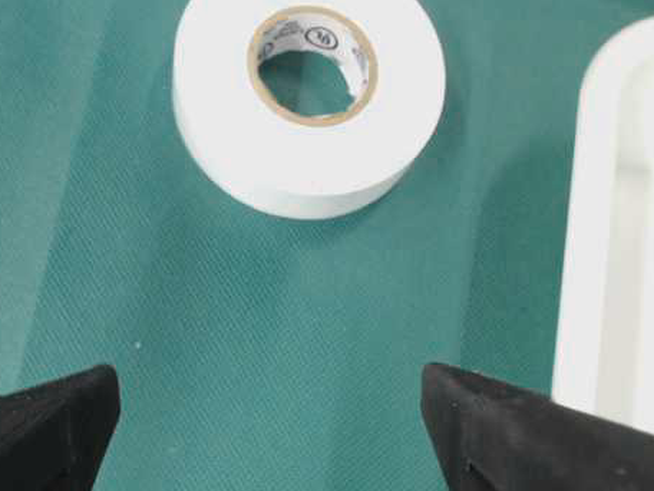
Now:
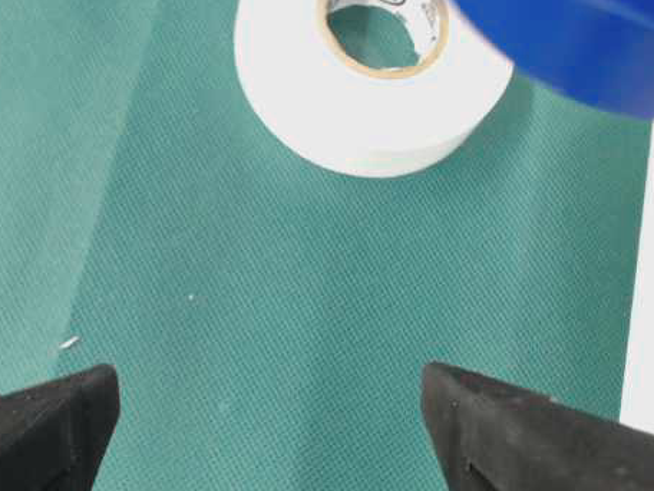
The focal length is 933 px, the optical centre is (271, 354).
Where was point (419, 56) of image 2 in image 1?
[353, 99]
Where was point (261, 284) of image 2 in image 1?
[207, 329]
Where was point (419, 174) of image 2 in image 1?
[357, 214]
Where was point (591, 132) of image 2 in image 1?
[524, 164]
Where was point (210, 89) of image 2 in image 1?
[150, 141]
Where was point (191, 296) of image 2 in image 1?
[138, 344]
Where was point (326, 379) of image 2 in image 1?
[273, 419]
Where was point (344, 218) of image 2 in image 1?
[286, 261]
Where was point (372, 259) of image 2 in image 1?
[314, 299]
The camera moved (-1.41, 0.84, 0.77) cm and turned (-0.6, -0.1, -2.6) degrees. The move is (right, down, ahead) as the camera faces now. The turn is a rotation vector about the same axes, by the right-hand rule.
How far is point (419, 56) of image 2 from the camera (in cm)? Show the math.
Same point in image 1: (353, 99)
Lens distortion: small
Corrected for the turn = (353, 99) rotated by (0.6, 0.1, 2.6) degrees = (367, 92)
Parallax in x = 367 - 419 = -52 px
Pixels from centre = 367 - 271 = 96 px
Depth = (focal length * move right - pixels from centre * move ahead) / parallax = (933 * (-1.41) - 96 * 0.77) / (-52) = (-1315.53 - 73.92) / (-52) = -1389.45 / (-52) = 26.7 cm
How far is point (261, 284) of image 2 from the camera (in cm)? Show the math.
Same point in image 1: (207, 329)
Lens distortion: small
Corrected for the turn = (207, 329) rotated by (0.6, 0.1, 2.6) degrees = (210, 316)
Parallax in x = 210 - 261 = -51 px
Pixels from centre = 210 - 271 = -61 px
Depth = (focal length * move right - pixels from centre * move ahead) / parallax = (933 * (-1.41) - (-61) * 0.77) / (-51) = (-1315.53 - (-46.97)) / (-51) = -1268.56 / (-51) = 24.9 cm
